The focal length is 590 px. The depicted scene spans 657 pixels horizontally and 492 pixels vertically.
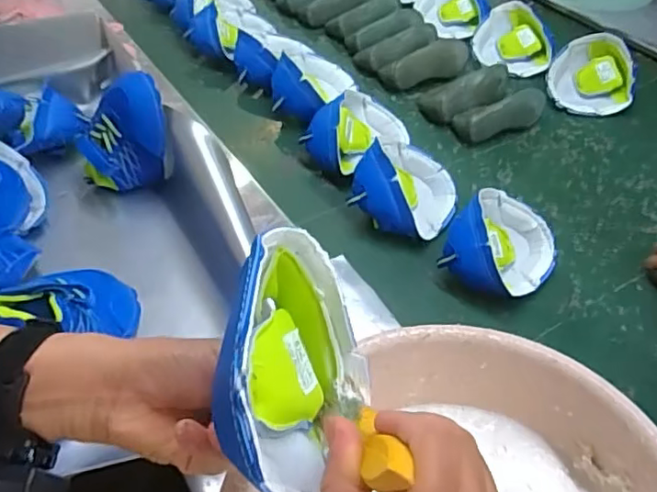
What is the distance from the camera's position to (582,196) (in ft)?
2.697

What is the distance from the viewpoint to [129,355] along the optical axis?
1.083ft

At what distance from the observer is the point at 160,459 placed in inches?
12.90

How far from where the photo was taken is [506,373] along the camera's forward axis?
1.498 feet

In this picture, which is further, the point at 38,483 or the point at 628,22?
the point at 628,22

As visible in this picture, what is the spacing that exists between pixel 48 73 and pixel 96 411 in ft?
2.293

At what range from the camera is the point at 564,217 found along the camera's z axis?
2.583 feet

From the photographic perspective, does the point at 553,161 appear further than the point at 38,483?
Yes

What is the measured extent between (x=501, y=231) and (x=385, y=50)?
48.3 centimetres

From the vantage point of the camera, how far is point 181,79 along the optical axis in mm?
1069

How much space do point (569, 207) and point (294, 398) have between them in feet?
2.047

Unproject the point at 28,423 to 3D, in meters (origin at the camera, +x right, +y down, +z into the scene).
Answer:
(-0.165, 0.099, 0.334)

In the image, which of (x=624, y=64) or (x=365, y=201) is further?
(x=624, y=64)

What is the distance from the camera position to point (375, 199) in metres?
0.742

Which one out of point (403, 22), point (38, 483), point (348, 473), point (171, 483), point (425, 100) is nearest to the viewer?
point (348, 473)

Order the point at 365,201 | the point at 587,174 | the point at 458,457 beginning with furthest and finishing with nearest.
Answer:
1. the point at 587,174
2. the point at 365,201
3. the point at 458,457

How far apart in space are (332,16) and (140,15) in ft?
1.283

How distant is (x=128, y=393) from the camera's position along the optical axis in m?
0.326

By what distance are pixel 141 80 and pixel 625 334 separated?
63.7cm

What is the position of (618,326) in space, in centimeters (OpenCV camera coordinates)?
(33.7, 9.3, 64.8)

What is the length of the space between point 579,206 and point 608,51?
1.120ft

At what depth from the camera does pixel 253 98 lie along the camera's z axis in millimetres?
1014

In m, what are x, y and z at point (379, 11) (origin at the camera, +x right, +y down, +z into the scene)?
(0.100, -0.448, 1.156)
